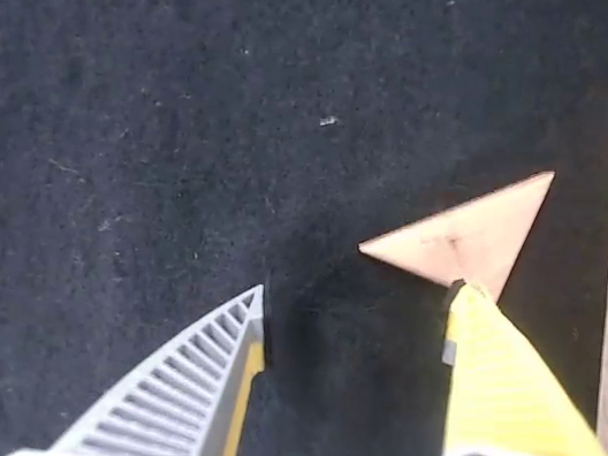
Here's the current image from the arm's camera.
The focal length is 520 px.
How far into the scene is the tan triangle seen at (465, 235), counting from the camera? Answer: 12.6 centimeters
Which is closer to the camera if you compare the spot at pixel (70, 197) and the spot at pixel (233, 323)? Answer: the spot at pixel (233, 323)
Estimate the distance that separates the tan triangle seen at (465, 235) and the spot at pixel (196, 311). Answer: 6.9 centimeters
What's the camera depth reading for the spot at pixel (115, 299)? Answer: 13.3 centimeters
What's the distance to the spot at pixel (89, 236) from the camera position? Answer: 13.2 centimeters
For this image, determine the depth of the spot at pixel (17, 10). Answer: 13.0 centimeters
